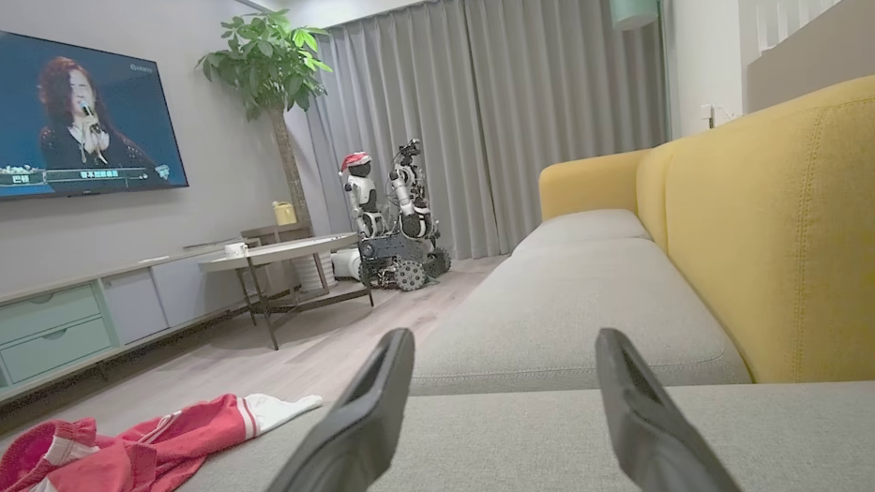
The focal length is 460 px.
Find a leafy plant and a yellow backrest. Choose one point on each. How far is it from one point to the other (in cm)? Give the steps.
Leafy plant: pixel (266, 64), depth ≈ 314.7 cm
Yellow backrest: pixel (862, 235), depth ≈ 51.4 cm
Gap in the image plane ≈ 256.3 cm
Depth gap = 314.7 − 51.4 = 263.3 cm
Straight-line distance = √(gap in the image plane² + depth gap²) = √(256.3² + 263.3²) = 367.4 cm
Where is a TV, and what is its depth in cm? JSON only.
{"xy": [33, 115], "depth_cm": 195.3}
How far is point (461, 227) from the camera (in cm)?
401.3
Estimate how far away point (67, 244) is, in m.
2.127
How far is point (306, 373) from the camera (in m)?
1.816
